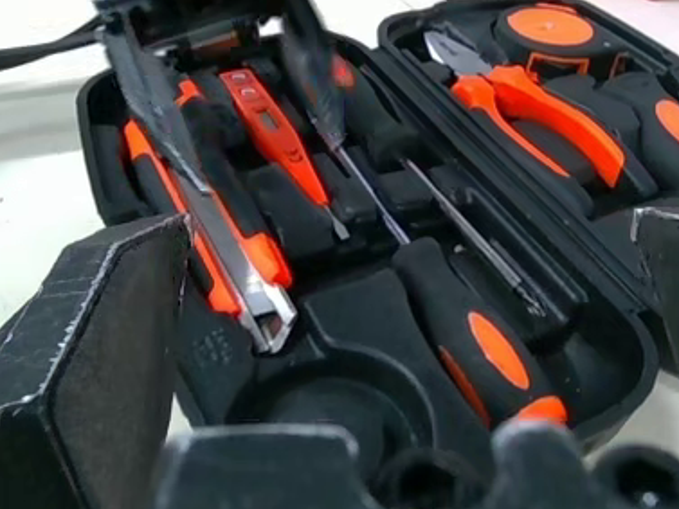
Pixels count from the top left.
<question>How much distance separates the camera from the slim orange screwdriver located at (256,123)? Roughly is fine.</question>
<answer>Approximately 11 inches.</answer>
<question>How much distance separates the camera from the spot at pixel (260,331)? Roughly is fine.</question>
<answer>Approximately 9 inches.</answer>
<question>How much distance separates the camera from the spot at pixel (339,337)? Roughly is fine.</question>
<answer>Approximately 9 inches.</answer>
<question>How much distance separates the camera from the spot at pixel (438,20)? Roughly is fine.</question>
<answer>Approximately 15 inches.</answer>
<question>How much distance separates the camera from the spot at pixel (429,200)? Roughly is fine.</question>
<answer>Approximately 11 inches.</answer>
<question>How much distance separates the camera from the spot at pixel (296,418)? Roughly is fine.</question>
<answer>Approximately 9 inches.</answer>
